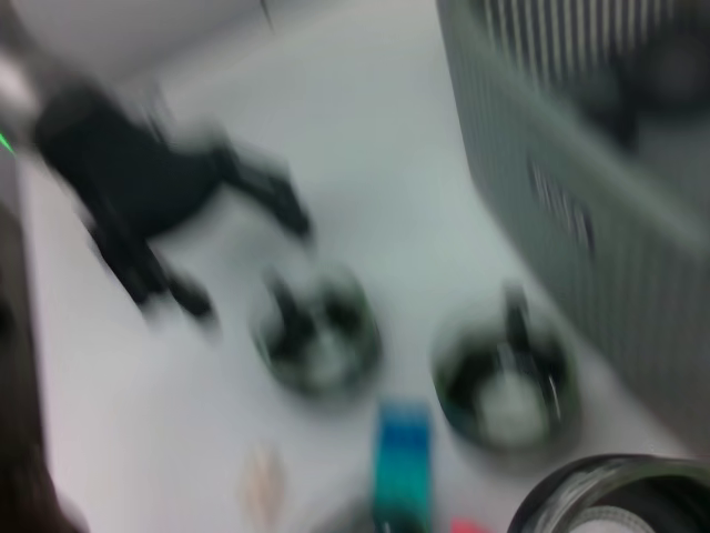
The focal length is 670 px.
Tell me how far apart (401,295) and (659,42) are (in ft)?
1.060

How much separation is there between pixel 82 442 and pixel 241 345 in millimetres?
137

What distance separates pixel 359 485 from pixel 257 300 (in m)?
0.199

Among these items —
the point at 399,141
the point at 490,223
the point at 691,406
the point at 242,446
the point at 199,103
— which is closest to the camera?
the point at 691,406

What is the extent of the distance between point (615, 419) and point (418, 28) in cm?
56.7

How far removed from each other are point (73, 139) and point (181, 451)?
0.736 feet

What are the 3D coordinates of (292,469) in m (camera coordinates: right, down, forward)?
(-0.046, 0.133, 0.449)

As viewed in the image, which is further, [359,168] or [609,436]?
[359,168]

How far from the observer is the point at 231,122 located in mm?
791

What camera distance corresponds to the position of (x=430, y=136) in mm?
669

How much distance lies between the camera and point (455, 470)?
43.4 cm

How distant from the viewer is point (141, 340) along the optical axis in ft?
1.861

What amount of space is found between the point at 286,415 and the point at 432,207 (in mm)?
228

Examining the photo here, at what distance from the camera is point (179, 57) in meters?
0.913

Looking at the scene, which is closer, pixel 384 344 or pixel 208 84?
pixel 384 344

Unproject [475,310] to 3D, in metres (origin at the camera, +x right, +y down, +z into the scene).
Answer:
(0.084, 0.031, 0.499)

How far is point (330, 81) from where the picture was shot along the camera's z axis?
2.610ft

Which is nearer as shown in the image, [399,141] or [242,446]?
[242,446]

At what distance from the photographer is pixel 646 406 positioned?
0.423 metres

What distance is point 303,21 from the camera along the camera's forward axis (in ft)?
3.024

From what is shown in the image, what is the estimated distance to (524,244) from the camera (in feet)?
1.655

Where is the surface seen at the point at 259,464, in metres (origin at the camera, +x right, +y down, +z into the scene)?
(-0.071, 0.136, 0.468)

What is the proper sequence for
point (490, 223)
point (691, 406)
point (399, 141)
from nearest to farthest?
point (691, 406) → point (490, 223) → point (399, 141)
